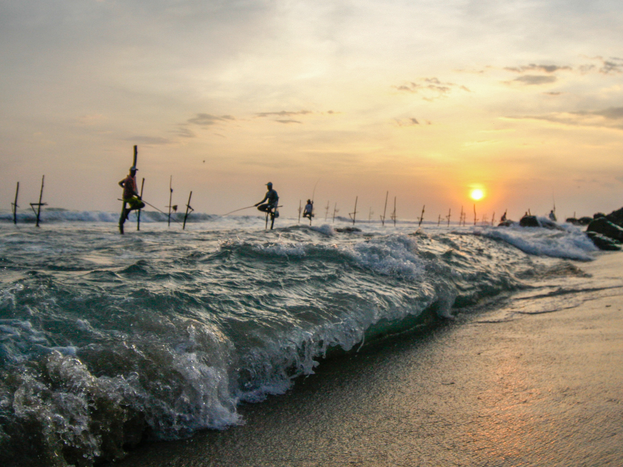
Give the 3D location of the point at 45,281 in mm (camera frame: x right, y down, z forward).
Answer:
(-2360, 425, 4000)

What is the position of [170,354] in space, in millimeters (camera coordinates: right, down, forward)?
(-927, 801, 2948)

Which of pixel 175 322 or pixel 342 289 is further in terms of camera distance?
pixel 342 289

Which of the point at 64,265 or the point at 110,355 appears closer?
the point at 110,355

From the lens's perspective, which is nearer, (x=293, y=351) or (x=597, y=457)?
(x=597, y=457)

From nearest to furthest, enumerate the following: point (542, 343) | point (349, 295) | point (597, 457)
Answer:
point (597, 457)
point (542, 343)
point (349, 295)

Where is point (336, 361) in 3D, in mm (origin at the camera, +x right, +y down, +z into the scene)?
(222, 1126, 3891)

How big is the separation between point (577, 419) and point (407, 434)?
3.29 feet

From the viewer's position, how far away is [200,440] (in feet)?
8.24

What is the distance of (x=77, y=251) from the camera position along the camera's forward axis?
7.51 meters

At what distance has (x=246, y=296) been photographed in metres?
4.49

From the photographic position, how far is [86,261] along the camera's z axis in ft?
21.1

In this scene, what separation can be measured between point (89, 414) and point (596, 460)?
258 cm

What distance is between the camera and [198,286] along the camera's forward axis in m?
4.58

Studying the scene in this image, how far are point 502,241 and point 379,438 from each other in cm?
1240

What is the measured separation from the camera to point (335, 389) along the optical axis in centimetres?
328

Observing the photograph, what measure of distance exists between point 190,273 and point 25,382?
9.44 feet

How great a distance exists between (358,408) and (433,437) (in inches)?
22.7

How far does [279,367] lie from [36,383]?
162 cm

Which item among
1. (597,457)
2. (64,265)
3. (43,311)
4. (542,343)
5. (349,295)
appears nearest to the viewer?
(597,457)

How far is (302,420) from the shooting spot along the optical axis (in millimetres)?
2766

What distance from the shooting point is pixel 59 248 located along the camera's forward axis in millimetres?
7841

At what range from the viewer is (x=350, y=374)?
3565 millimetres
